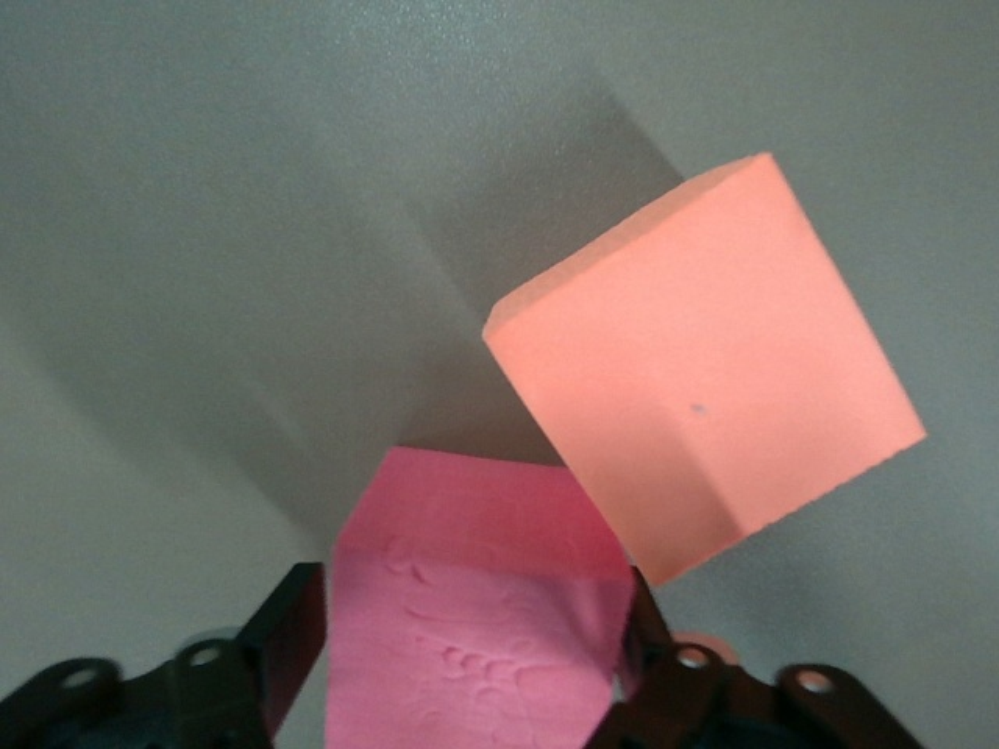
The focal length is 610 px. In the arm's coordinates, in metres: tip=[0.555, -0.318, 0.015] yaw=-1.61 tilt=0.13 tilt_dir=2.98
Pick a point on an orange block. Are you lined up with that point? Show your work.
Orange block: at (695, 359)
Spot straight below the gripper: (466, 609)
Gap right in the image: about 0.047 m
Gap up in the image: about 0.076 m
Image right, in the arm's axes = (cos(yaw), sin(yaw)) = (cos(-1.61), sin(-1.61)) = (-0.039, -0.999)
Image up, in the arm's axes = (-sin(yaw), cos(yaw)) = (0.999, -0.039)
Move = gap right * image right + gap up * image up = 0.047 * (-0.039, -0.999) + 0.076 * (0.999, -0.039) = (0.074, -0.050) m
Target = tip + move = (0.555, -0.318) + (0.074, -0.050) = (0.629, -0.368) m
Distance to move = sqrt(0.074^2 + (-0.050)^2) = 0.089 m
Lined up (within 0.02 m)? 0.089 >= 0.02, so no
